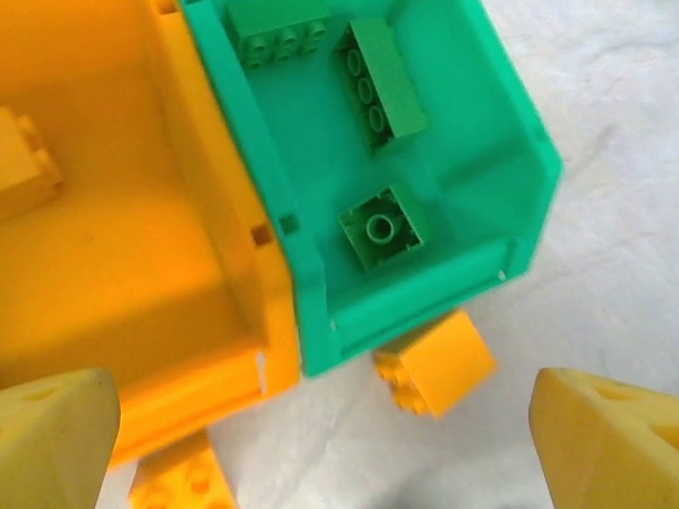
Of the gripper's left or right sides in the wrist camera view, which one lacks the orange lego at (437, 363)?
Left
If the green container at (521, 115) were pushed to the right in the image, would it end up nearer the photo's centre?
No
